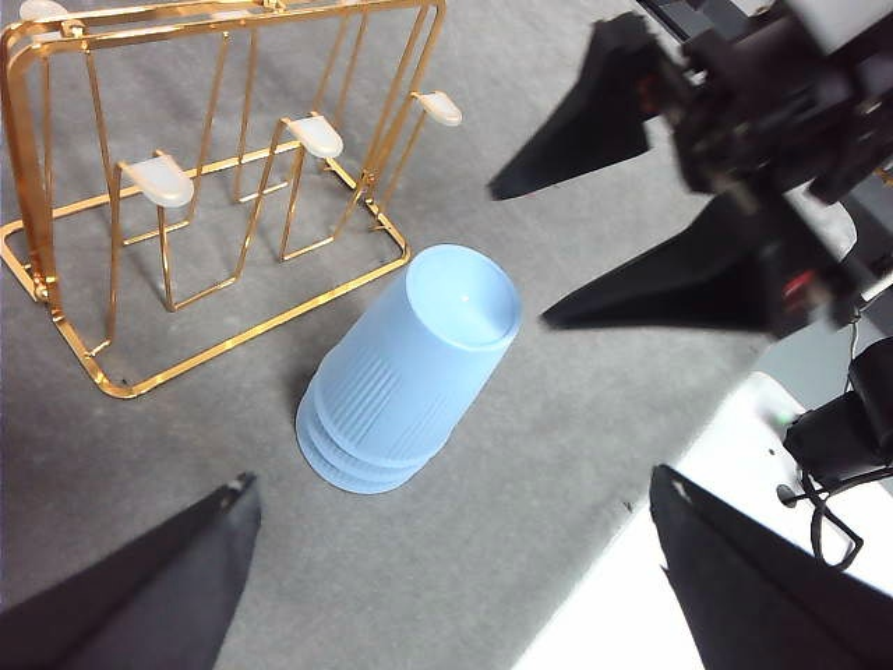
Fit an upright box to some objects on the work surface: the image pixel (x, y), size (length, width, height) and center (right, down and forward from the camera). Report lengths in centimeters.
light blue plastic cup: [388, 397]; [6.7, 6.6, 15.2]; [-2.5, 3.0, 32.4] cm

